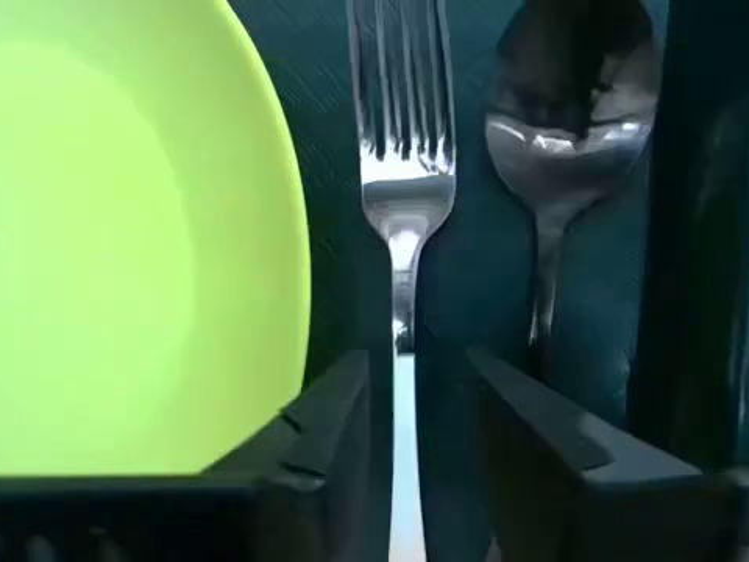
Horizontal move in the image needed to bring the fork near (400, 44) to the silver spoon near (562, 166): right.
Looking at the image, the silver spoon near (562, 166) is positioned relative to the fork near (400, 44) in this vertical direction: down.
